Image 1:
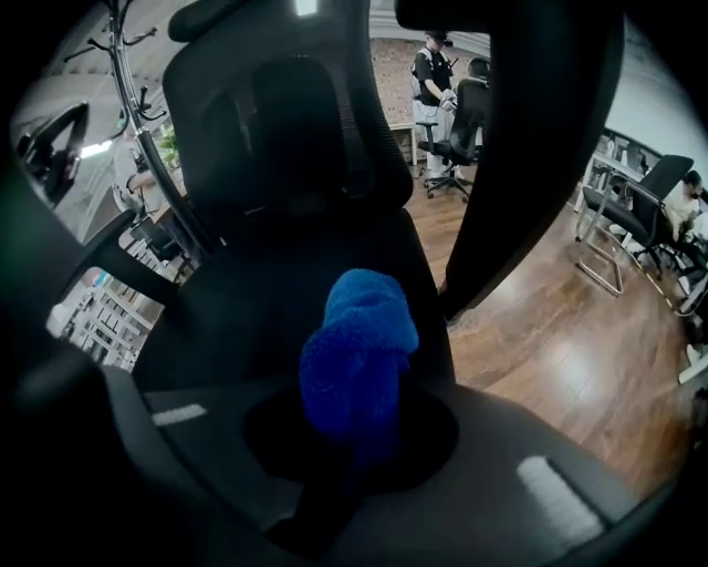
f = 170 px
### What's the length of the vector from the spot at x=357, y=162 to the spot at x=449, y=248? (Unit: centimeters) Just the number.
105.7

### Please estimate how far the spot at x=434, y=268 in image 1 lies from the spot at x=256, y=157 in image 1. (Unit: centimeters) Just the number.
102.7

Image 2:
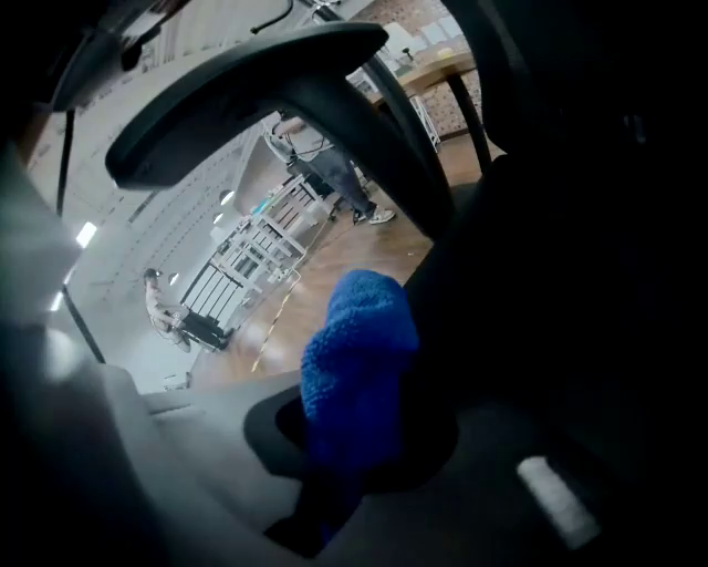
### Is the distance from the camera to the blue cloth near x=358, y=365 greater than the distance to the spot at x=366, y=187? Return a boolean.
False

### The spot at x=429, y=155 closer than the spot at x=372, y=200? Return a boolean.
True

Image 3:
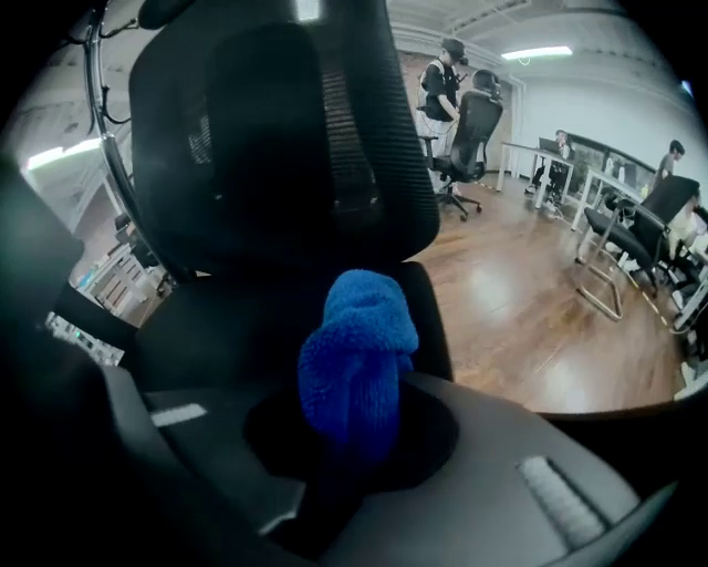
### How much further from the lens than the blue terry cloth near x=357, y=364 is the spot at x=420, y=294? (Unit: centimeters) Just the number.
9.1

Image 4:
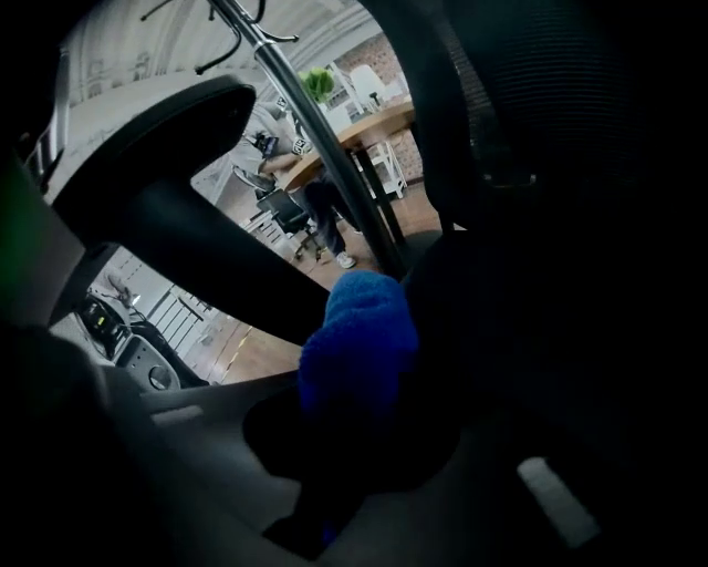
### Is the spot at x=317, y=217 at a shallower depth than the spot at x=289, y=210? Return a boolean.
True

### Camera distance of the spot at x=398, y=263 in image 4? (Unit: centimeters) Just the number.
45.0

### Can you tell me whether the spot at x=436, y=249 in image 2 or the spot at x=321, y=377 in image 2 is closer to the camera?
spot at x=321, y=377 in image 2

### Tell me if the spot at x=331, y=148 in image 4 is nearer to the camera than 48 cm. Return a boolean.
True

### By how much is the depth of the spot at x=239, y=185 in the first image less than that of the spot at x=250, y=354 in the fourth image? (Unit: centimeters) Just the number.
88.0

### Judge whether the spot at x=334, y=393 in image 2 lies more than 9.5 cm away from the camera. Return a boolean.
False

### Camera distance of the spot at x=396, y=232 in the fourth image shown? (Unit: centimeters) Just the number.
113.9

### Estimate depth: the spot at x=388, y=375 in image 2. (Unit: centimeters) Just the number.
6.9

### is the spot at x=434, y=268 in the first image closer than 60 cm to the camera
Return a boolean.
False

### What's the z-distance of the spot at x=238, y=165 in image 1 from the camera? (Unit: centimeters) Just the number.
23.4

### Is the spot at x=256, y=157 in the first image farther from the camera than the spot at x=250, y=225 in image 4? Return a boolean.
False

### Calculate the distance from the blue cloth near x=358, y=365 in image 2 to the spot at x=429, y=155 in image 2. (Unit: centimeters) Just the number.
47.7

